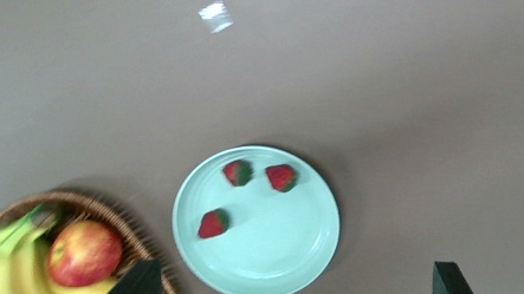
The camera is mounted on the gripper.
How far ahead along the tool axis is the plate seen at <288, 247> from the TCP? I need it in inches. Roughly 15.4 inches.
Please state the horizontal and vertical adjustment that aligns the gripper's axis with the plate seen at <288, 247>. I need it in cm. Left by 4.0 centimetres, down by 15.8 centimetres.
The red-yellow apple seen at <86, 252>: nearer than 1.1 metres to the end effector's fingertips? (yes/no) Yes.
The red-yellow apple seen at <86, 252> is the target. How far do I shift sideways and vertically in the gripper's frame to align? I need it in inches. Left by 10.3 inches, down by 5.5 inches.
